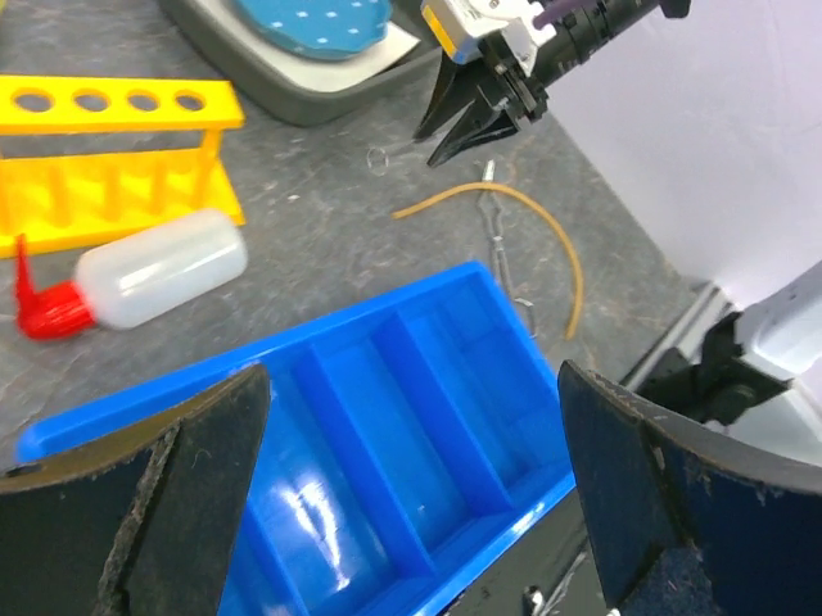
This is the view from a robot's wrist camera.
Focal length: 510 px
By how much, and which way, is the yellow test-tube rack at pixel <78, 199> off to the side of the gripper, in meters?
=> left by 0.256 meters
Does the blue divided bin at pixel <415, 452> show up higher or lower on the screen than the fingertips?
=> lower
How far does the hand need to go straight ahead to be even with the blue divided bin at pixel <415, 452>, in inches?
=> approximately 3.9 inches
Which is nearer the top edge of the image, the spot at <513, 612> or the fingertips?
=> the fingertips
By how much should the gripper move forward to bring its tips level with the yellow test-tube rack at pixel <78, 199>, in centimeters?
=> approximately 22.6 centimeters
